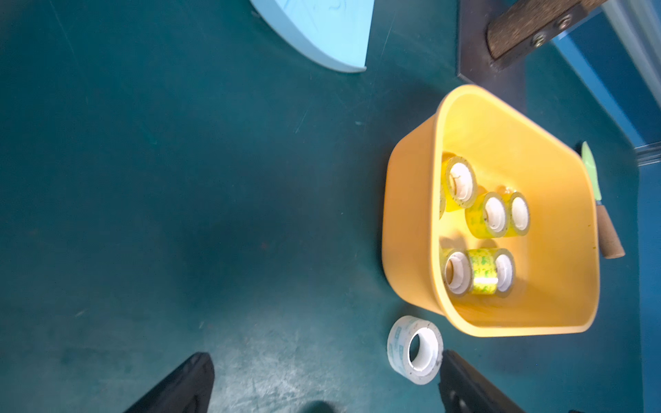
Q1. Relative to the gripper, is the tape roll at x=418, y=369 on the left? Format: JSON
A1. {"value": false}

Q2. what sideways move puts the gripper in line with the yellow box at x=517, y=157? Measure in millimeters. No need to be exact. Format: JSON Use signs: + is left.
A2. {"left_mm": -190}

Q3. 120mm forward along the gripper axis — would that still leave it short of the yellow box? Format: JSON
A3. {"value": true}

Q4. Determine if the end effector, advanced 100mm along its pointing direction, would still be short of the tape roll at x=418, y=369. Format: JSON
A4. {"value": false}

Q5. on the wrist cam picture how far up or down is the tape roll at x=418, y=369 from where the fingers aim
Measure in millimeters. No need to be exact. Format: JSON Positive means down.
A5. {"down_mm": 96}

